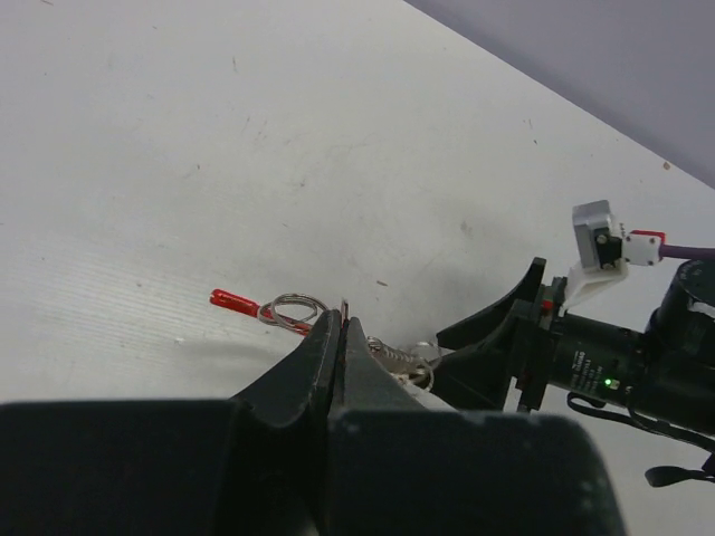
How far would I have to move to get from the surface at x=362, y=313 to the surface at x=389, y=418 in a straight line? Use centimeters.
=> approx 39 centimeters
How far would I have to move to get from the surface at x=75, y=351 to the surface at x=318, y=396 in a straight line? Use centimeters.
=> approx 32 centimeters
How far would I have to move to get from the surface at x=324, y=176 to the surface at x=657, y=54 in a straight line? Use centimeters.
=> approx 46 centimeters
Camera-wise, the surface at x=318, y=393 or the surface at x=389, y=418, which is closer?
=> Looks like the surface at x=389, y=418.
